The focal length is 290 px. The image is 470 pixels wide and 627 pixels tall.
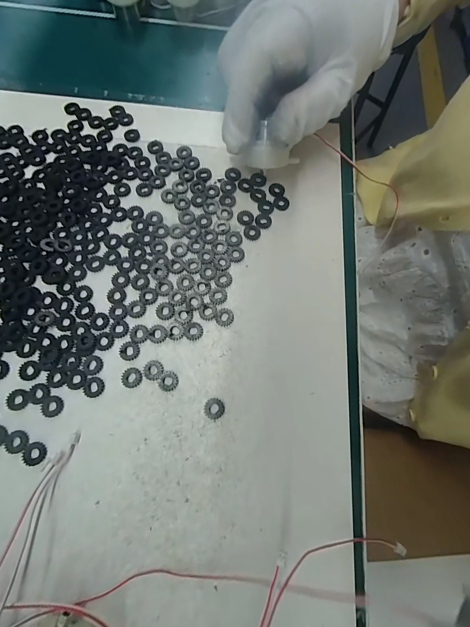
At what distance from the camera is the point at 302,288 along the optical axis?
176mm

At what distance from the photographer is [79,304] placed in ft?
0.545

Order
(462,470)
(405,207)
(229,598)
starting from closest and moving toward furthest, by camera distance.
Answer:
1. (229,598)
2. (405,207)
3. (462,470)

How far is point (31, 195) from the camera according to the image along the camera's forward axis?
18.4 cm

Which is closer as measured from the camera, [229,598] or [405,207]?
[229,598]

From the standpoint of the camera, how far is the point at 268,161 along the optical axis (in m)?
0.181

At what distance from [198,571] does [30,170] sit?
0.823 ft

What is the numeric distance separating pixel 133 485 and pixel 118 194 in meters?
0.172

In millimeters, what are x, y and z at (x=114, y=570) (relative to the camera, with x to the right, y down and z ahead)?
(-54, 116, 129)

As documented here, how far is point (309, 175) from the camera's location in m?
0.202

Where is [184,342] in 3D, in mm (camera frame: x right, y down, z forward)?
(-29, 17, 163)

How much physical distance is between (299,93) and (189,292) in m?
0.128

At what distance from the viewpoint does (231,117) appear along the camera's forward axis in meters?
0.166

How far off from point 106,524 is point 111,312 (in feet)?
0.343

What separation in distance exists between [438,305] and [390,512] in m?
0.183

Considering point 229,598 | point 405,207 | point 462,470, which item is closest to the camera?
point 229,598

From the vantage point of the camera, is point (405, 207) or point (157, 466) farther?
point (405, 207)

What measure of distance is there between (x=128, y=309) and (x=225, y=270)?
0.062m

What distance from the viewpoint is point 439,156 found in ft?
0.639

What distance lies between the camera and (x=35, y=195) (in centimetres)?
18.4

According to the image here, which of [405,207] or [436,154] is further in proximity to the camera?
[405,207]

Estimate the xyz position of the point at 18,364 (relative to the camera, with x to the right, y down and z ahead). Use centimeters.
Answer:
(-11.6, 2.7, 15.4)

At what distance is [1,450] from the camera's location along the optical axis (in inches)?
5.56
